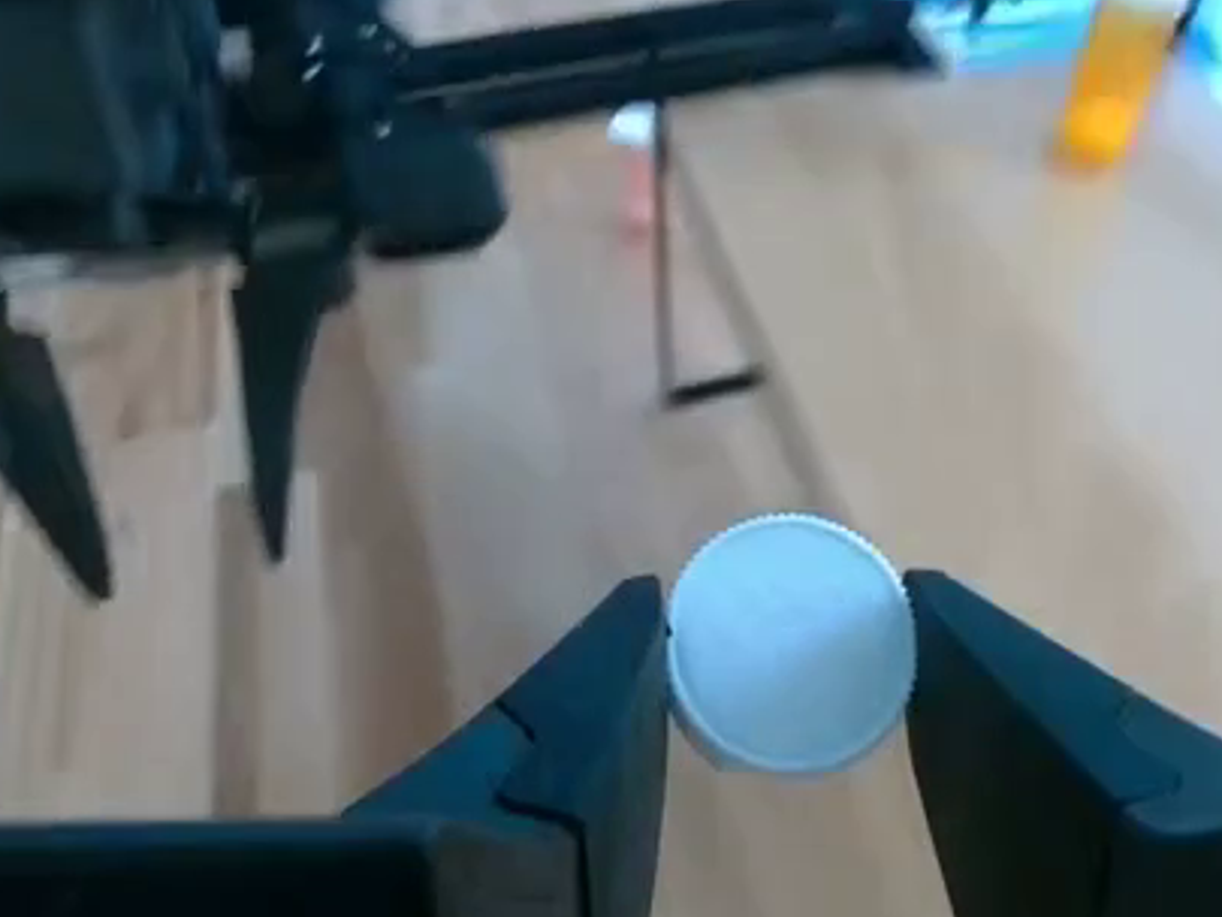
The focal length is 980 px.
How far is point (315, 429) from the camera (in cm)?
43.7
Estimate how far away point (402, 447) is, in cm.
43.1
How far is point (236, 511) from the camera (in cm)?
41.1
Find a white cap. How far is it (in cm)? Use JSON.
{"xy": [789, 656], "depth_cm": 9.9}
